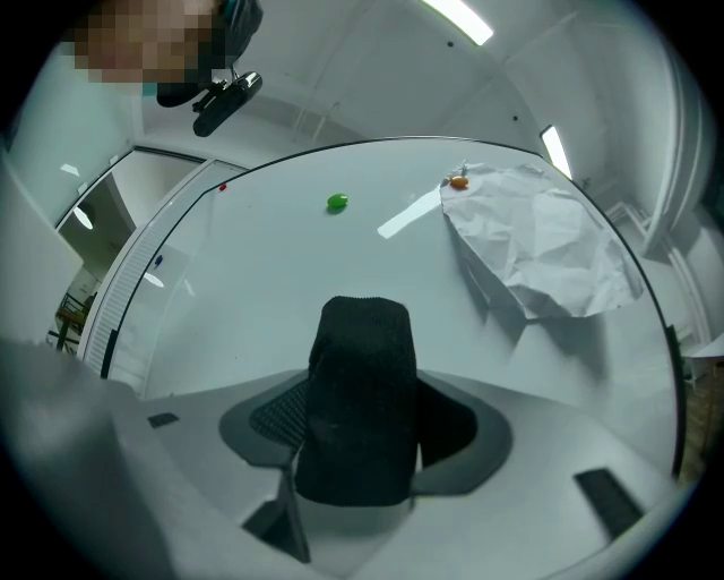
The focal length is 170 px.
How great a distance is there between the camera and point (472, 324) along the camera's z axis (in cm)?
12.1

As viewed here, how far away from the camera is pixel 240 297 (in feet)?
0.55

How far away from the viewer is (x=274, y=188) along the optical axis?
29.9 centimetres

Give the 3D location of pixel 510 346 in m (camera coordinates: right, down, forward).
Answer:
(0.116, 0.045, 0.106)

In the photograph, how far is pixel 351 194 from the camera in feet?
0.77

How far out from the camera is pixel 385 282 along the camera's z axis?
151 millimetres

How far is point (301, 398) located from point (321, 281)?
0.338ft

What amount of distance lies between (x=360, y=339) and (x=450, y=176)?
0.921 feet

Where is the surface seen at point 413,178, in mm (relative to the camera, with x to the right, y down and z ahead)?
(79, -174, 236)

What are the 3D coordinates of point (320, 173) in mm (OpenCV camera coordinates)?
(-83, -225, 292)

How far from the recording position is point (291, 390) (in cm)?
7.9

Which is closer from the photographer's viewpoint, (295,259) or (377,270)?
(377,270)

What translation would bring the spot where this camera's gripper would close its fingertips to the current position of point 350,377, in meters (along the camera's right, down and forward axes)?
(0.000, -0.004, -0.019)

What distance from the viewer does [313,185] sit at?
0.27 m

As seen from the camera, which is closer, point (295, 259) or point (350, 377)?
point (350, 377)

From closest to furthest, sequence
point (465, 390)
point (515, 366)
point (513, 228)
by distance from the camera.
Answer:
1. point (465, 390)
2. point (515, 366)
3. point (513, 228)

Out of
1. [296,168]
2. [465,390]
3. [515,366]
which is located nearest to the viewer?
[465,390]

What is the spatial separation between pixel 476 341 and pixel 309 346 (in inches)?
5.19

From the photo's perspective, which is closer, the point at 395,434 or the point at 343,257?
the point at 395,434

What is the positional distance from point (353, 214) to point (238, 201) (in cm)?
30.9

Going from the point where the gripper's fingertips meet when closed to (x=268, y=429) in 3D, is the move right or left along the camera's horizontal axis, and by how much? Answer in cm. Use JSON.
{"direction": "left", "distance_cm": 3.5}

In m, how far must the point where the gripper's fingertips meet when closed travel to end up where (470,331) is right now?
0.09

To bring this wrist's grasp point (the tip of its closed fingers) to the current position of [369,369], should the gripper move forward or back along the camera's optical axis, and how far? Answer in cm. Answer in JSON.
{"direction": "back", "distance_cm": 1.9}

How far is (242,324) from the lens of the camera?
0.15 m

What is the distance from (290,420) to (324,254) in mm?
151

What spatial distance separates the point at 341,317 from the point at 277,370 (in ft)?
0.25

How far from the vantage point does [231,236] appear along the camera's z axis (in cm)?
23.8
